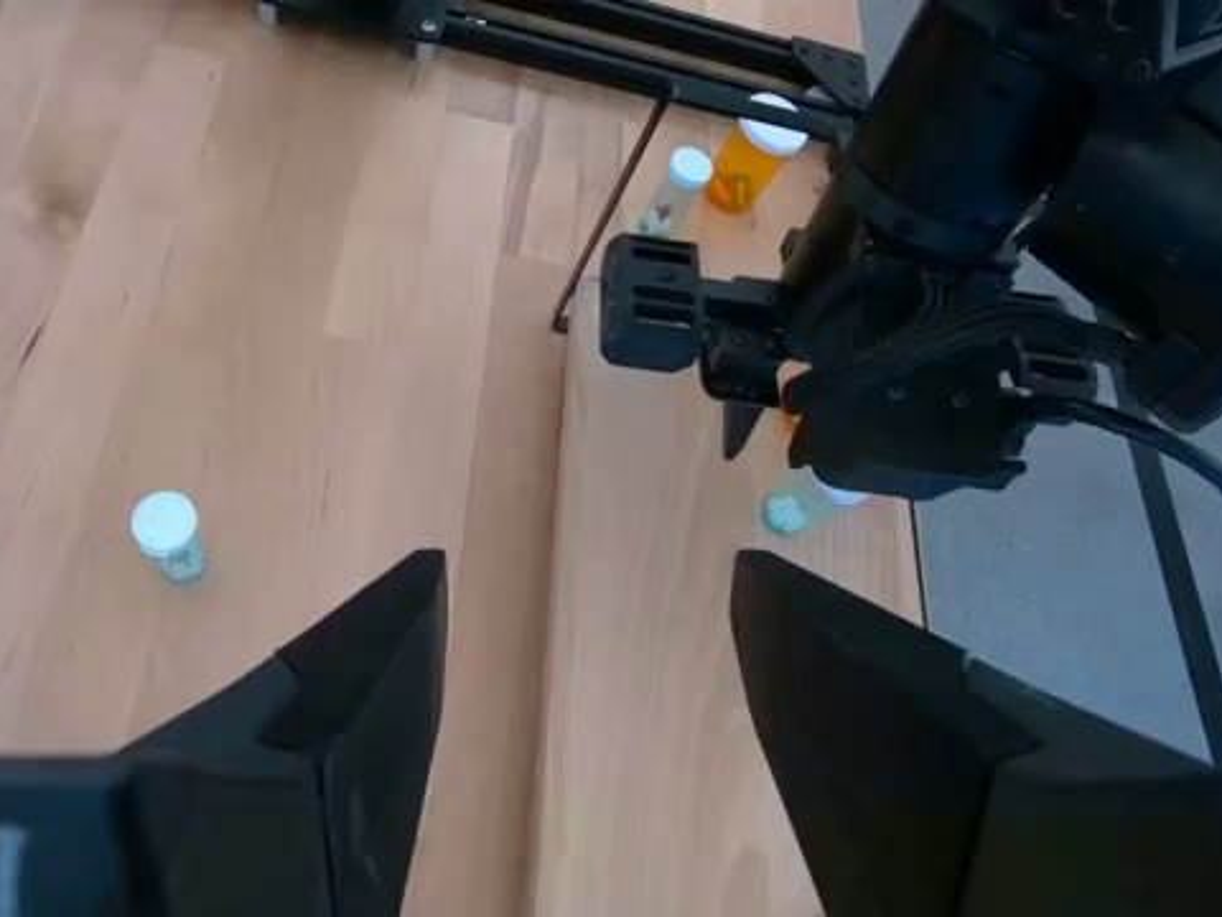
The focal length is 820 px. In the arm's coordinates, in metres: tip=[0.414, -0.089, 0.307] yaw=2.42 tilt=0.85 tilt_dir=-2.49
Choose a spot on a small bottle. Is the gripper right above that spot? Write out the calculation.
Small bottle: pixel (164, 513)
Spot straight below the gripper: (382, 786)
Gap right in the picture ~ -0.105 m
Gap up in the picture ~ 0.102 m
Picture right, in the arm's axes = (cos(yaw), sin(yaw)) = (cos(2.42), sin(2.42)) = (-0.751, 0.661)
Picture up, in the arm's axes = (-sin(yaw), cos(yaw)) = (-0.661, -0.751)
Move = gap right * picture right + gap up * picture up = -0.105 * (-0.751, 0.661) + 0.102 * (-0.661, -0.751) = (0.011, -0.146) m
Target = tip + move = (0.414, -0.089) + (0.011, -0.146) = (0.425, -0.235) m
Length of the move = sqrt(0.011**2 + (-0.146)**2) = 0.146 m
Lined up (within 0.02 m)? 0.146 >= 0.02, so no
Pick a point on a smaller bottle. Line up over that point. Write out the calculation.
Smaller bottle: pixel (798, 505)
Spot straight below the gripper: (382, 786)
Gap right in the picture ~ 0.204 m
Gap up in the picture ~ 0.137 m
Picture right, in the arm's axes = (cos(yaw), sin(yaw)) = (cos(2.42), sin(2.42)) = (-0.751, 0.661)
Picture up, in the arm's axes = (-sin(yaw), cos(yaw)) = (-0.661, -0.751)
Move = gap right * picture right + gap up * picture up = 0.204 * (-0.751, 0.661) + 0.137 * (-0.661, -0.751) = (-0.244, 0.032) m
Target = tip + move = (0.414, -0.089) + (-0.244, 0.032) = (0.170, -0.057) m
Length of the move = sqrt((-0.244)**2 + 0.032**2) = 0.246 m
Lined up already (within 0.02 m)? 0.246 >= 0.02, so no
